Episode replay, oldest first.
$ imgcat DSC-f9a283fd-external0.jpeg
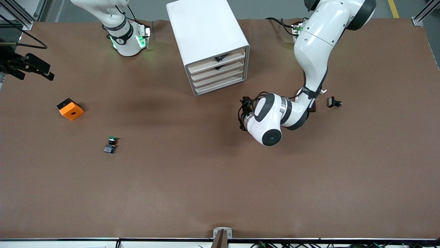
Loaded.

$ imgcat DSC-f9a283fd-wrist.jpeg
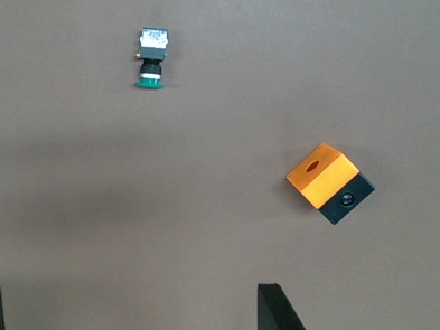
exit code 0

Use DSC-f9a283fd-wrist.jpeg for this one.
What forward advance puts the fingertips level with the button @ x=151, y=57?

426 mm or so.

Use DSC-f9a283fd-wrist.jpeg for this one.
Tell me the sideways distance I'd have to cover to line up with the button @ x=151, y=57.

Looks like 4 mm right.

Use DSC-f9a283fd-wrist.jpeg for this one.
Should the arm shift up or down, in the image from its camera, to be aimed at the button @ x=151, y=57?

The answer is up.

